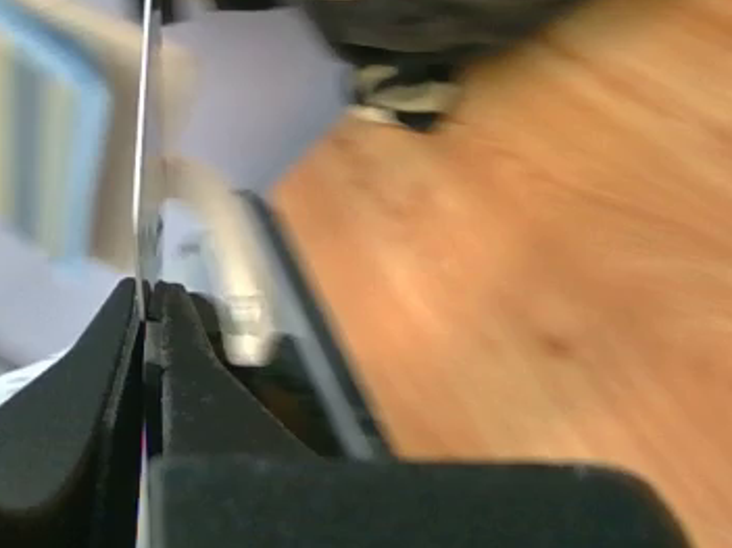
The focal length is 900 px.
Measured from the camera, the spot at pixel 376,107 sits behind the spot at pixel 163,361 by 62 centimetres.
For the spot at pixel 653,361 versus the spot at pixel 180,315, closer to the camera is the spot at pixel 180,315.
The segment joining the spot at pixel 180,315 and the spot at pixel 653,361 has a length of 40 centimetres.
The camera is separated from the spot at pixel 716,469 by 44 centimetres.
